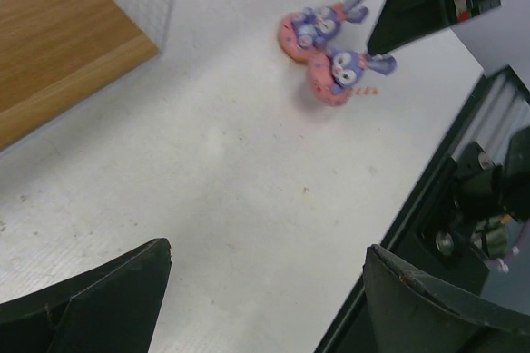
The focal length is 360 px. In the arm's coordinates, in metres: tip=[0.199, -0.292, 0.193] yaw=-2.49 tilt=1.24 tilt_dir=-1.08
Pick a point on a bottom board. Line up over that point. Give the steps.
Bottom board: at (53, 52)
Spot straight below the gripper: (183, 287)
Error right in the picture ≈ -0.128 m
Error up in the picture ≈ 0.178 m
Picture right, in the arm's axes = (cos(yaw), sin(yaw)) = (cos(-2.49), sin(-2.49)) = (-0.795, -0.606)
Picture up, in the arm's axes = (-sin(yaw), cos(yaw)) = (0.606, -0.795)
Move = error right * picture right + error up * picture up = -0.128 * (-0.795, -0.606) + 0.178 * (0.606, -0.795) = (0.210, -0.064) m
Target = tip + move = (0.199, -0.292) + (0.210, -0.064) = (0.409, -0.356) m
Length of the move = sqrt(0.210^2 + (-0.064)^2) = 0.220 m
Lined up to begin with (within 0.02 m)? 0.220 >= 0.02, so no
